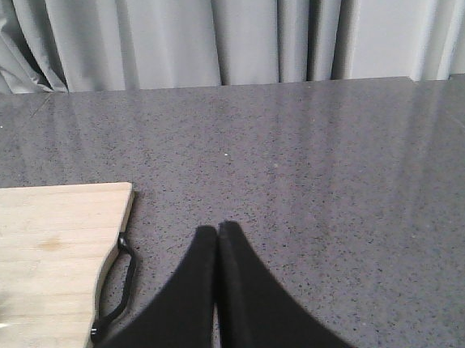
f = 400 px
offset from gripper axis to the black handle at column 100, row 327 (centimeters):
9.4 left / 17.5 down
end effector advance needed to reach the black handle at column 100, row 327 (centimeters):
14.8
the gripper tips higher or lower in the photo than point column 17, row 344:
higher
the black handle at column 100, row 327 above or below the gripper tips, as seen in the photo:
below
